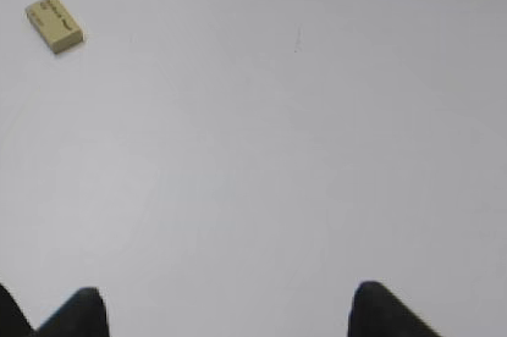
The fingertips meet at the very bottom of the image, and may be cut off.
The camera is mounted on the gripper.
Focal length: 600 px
To be in line with the eraser at [49, 15], the fingertips should slide 106 millimetres to the left.
The eraser at [49, 15] lies ahead of the gripper tips, along the gripper axis, by 285 millimetres.
In gripper coordinates, the vertical delta from the gripper's pointing axis to the eraser at [49, 15] is 27 millimetres up.
